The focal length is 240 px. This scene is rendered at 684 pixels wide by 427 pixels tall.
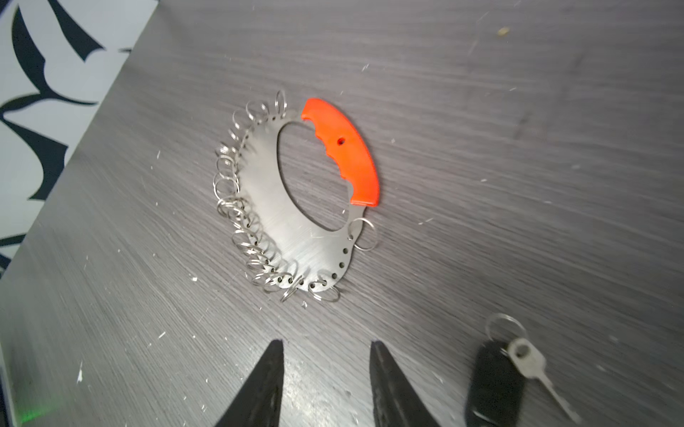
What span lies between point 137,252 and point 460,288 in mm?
324

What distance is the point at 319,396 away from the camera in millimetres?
157

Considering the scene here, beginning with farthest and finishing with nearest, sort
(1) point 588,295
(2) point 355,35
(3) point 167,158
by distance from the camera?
1. (3) point 167,158
2. (2) point 355,35
3. (1) point 588,295

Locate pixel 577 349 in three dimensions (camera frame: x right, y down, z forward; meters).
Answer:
(0.122, 0.060, 0.116)

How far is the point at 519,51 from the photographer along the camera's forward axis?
0.16m

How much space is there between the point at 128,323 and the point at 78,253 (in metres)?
0.16

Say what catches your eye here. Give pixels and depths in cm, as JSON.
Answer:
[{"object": "red grip", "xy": [342, 151], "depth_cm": 19.2}, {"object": "keys", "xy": [494, 384], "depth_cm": 12.3}]

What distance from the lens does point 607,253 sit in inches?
4.73

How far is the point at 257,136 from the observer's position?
24.3 centimetres

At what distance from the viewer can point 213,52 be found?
317 mm

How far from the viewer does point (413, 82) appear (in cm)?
18.8

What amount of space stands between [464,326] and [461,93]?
0.480 feet

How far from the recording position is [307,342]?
169 mm

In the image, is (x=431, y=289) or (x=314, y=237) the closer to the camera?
(x=431, y=289)

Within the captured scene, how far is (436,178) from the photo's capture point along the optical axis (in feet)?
0.53

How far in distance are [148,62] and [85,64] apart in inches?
6.65

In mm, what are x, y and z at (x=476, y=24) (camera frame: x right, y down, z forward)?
(113, -135, 179)

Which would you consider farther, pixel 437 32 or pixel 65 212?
pixel 65 212
